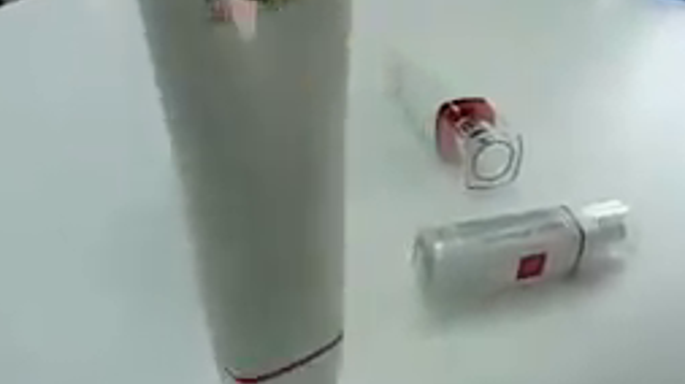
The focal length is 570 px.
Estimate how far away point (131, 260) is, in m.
0.304
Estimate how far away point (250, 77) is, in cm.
12.0
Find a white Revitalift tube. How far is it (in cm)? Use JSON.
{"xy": [247, 71], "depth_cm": 11.9}
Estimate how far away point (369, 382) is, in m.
0.229
